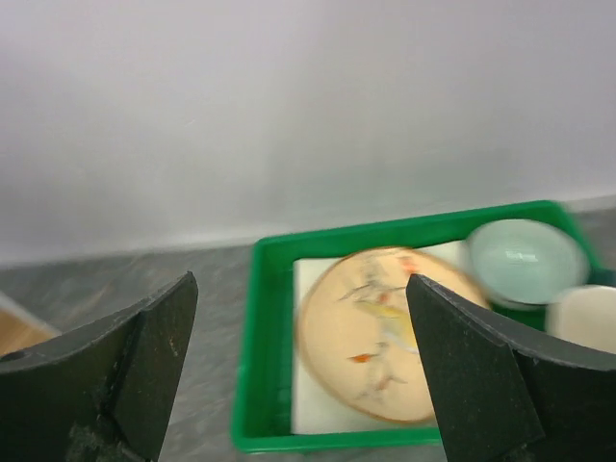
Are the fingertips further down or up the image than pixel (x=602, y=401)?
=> up
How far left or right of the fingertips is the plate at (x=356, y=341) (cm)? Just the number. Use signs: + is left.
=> -5.7
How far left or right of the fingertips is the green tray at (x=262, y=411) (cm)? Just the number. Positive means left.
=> +4.3
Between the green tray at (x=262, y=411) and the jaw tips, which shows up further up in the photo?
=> the jaw tips
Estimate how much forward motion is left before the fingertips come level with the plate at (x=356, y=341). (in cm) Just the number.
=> 9.4
